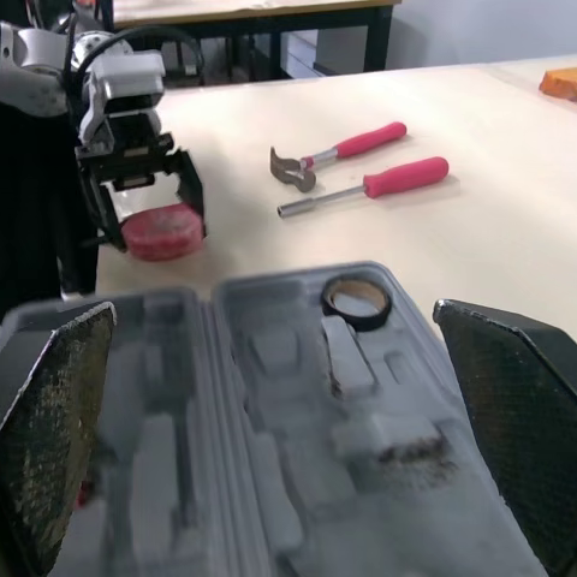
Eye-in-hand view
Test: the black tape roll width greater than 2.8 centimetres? yes
